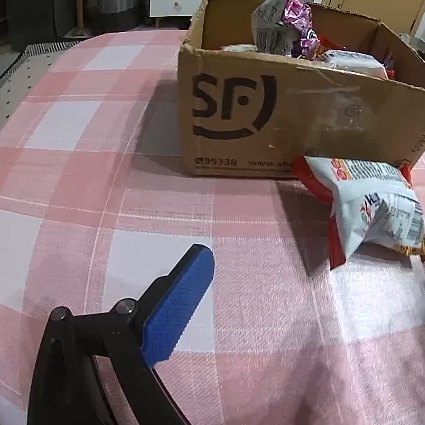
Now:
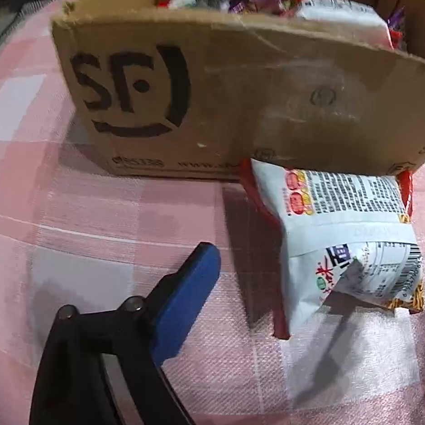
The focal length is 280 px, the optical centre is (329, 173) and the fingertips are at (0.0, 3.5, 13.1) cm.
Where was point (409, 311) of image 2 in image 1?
[421, 258]
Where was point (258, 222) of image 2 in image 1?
[304, 205]
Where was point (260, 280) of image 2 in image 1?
[311, 242]
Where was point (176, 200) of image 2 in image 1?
[243, 192]
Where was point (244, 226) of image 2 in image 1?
[296, 208]
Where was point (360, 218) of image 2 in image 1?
[382, 182]
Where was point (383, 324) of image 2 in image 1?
[404, 270]
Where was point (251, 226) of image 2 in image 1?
[300, 207]
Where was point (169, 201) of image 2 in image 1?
[237, 193]
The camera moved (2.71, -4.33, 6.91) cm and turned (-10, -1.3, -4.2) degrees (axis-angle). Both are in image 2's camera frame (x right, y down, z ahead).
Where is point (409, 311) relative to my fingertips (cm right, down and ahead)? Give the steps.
Match in image 1: (421, 258)
Lens distortion: large, but it mostly cancels out here
With the camera's turn undone = (421, 258) rotated by (10, 1.3, 4.2) degrees = (420, 214)
Parallax in y = 214 - 311 = -97 px
Pixels from centre = 214 - 173 = 41 px
Depth = (focal length * move down - pixels from centre * move ahead) / parallax = (280 * (-4.33) - 41 * 6.91) / (-97) = (-1212.4 - 283.31) / (-97) = -1495.71 / (-97) = 15.4 cm
Right of the camera: about 5.0 cm
Down from the camera: about 8.6 cm
Offset = (right, down, depth) - fingertips = (5.0, 8.6, 15.4) - (0.0, 3.5, 13.1) = (5.0, 5.1, 2.3) cm
Between the fingers? no
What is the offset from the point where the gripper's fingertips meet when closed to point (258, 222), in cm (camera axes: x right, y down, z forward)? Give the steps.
Match in image 1: (304, 205)
Lens distortion: small
With the camera's turn undone = (304, 205) rotated by (10, 1.3, 4.2) degrees = (310, 154)
Parallax in y = 154 - 222 = -68 px
Pixels from centre = 154 - 173 = -19 px
Depth = (focal length * move down - pixels from centre * move ahead) / parallax = (280 * (-4.33) - (-19) * 6.91) / (-68) = (-1212.4 - (-131.29)) / (-68) = -1081.11 / (-68) = 15.9 cm
Right of the camera: about -4.2 cm
Down from the camera: about 2.9 cm
Offset = (right, down, depth) - fingertips = (-4.2, 2.9, 15.9) - (0.0, 3.5, 13.1) = (-4.2, -0.6, 2.8) cm
Between the fingers? no
